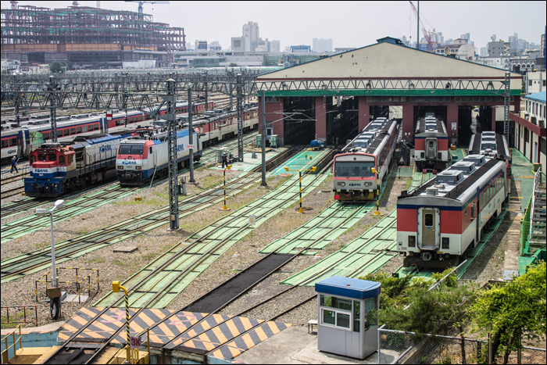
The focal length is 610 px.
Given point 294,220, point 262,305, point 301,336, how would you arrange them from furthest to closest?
point 294,220 → point 262,305 → point 301,336

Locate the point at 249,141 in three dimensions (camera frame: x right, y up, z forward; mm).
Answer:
(-2348, 4080, 59812)

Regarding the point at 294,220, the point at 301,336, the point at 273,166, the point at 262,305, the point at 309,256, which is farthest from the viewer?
the point at 273,166

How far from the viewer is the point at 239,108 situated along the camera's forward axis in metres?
48.3

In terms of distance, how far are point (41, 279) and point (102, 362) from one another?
22.9ft

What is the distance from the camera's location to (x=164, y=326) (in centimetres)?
1669

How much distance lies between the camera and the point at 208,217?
30.1 metres

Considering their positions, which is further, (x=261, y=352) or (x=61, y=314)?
(x=61, y=314)

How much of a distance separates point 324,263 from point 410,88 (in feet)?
111

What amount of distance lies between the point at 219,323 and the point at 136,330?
2247 mm

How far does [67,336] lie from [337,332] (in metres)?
7.54

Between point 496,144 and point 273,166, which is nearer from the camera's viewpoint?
point 496,144

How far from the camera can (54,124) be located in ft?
143

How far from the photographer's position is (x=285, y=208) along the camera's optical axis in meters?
31.9

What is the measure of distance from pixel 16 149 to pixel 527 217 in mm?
37645

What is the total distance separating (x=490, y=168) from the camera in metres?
26.8

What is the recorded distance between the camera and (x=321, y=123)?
2127 inches

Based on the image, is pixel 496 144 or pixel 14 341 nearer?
pixel 14 341

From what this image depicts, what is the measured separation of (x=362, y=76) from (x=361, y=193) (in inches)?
967

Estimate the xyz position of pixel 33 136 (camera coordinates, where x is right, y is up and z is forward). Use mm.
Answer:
(-18898, 3638, 47906)

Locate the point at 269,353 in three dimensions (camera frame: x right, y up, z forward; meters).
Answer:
(-0.08, -3.97, 14.08)

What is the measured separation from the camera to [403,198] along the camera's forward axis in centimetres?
2062

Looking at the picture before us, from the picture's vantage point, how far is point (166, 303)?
1861 cm
